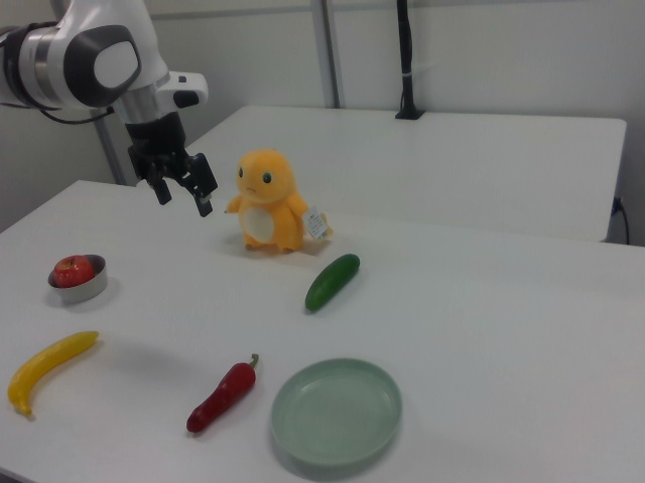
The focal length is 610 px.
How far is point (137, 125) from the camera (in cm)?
85.3
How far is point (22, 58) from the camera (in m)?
0.712
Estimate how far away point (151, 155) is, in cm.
86.4
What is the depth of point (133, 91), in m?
0.799
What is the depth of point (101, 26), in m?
0.721
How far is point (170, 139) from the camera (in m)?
0.860
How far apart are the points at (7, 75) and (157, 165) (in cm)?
23.8
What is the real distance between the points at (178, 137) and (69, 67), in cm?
20.5
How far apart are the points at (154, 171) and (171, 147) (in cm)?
7.1
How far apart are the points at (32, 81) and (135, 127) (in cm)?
15.8
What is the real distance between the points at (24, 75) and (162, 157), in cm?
22.3
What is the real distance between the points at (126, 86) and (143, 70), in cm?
5.1
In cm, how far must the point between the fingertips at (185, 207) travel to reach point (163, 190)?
4.9
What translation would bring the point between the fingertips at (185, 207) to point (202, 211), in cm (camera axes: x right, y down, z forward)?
3.3, 0.8, -3.8
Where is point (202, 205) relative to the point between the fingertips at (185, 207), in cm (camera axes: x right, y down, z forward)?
3.4, -0.1, -4.3
